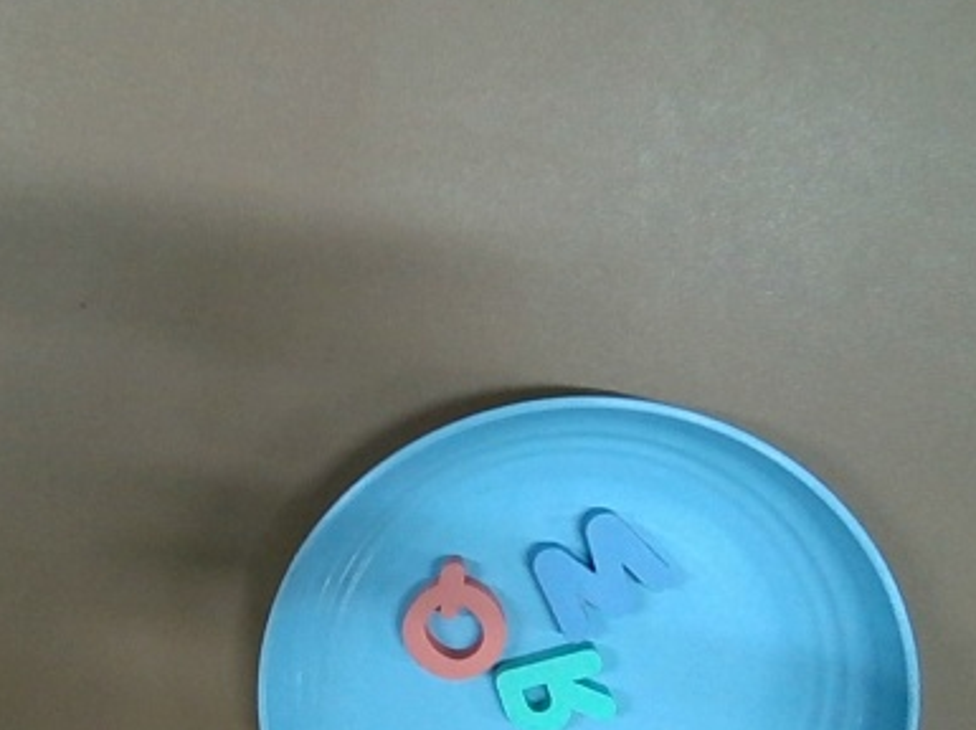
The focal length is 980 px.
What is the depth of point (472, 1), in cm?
27.3
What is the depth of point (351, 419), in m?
0.304
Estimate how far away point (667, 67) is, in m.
0.272
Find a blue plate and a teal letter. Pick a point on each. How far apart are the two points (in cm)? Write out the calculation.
Blue plate: at (642, 538), depth ≈ 29.9 cm
Teal letter: at (546, 685), depth ≈ 31.0 cm
Difference in the image plane ≈ 5.5 cm
Depth difference = 31.0 - 29.9 = 1.1 cm
Straight-line distance = √(difference in the image plane² + depth difference²) = √(5.5² + 1.1²) = 5.6 cm
